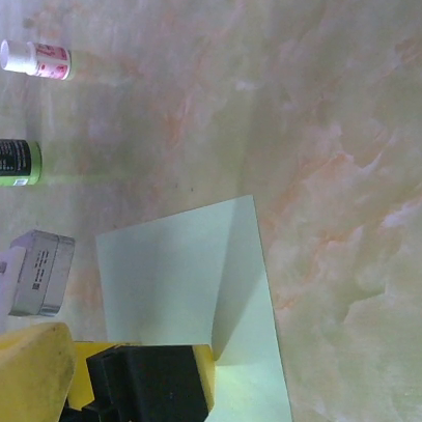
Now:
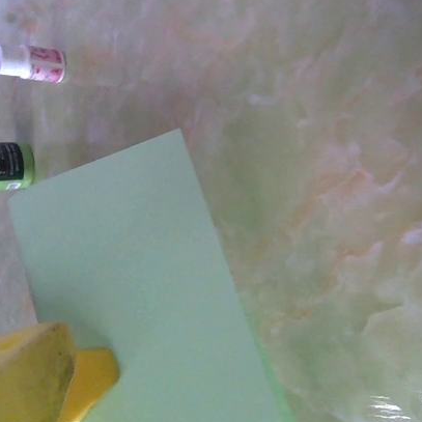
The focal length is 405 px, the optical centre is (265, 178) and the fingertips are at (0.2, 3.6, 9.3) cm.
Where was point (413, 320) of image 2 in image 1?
[393, 308]
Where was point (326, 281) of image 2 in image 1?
[308, 269]
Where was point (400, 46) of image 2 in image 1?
[380, 22]
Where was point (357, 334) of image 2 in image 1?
[338, 324]
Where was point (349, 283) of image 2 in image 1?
[331, 270]
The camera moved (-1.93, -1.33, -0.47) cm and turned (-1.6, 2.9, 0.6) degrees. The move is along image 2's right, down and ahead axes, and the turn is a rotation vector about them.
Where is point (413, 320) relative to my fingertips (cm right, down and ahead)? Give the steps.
Same point in image 1: (393, 308)
Lens distortion: small
With the camera's turn undone = (393, 308) rotated by (1.6, -2.9, -0.6) degrees = (371, 293)
Parallax in x = 371 - 413 = -42 px
Pixels from centre = 371 - 265 = 106 px
Depth = (focal length × move right - pixels from centre × move ahead) / parallax = (405 × (-1.93) - 106 × (-0.47)) / (-42) = (-781.65 - (-49.82)) / (-42) = -731.83 / (-42) = 17.4 cm
Right of the camera = (x - centre x) × depth / focal length = (413 - 265) × 17.4 / 405 = 6.4 cm
Down from the camera = (y - centre y) × depth / focal length = (320 - 178) × 17.4 / 405 = 6.1 cm
Offset = (right, down, depth) - fingertips = (6.4, 6.1, 17.4) - (0.2, 3.6, 9.3) = (6.2, 2.5, 8.1) cm
Between the fingers? no
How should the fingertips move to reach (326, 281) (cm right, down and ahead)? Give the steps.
Same point in image 1: (308, 269)
Lens distortion: small
With the camera's turn undone = (308, 269) rotated by (1.6, -2.9, -0.6) degrees = (288, 256)
Parallax in x = 288 - 326 = -38 px
Pixels from centre = 288 - 265 = 23 px
Depth = (focal length × move right - pixels from centre × move ahead) / parallax = (405 × (-1.93) - 23 × (-0.47)) / (-38) = (-781.65 - (-10.81)) / (-38) = -770.84 / (-38) = 20.3 cm
Right of the camera = (x - centre x) × depth / focal length = (326 - 265) × 20.3 / 405 = 3.1 cm
Down from the camera = (y - centre y) × depth / focal length = (281 - 178) × 20.3 / 405 = 5.2 cm
Offset = (right, down, depth) - fingertips = (3.1, 5.2, 20.3) - (0.2, 3.6, 9.3) = (2.9, 1.6, 11.0) cm
Between the fingers? no
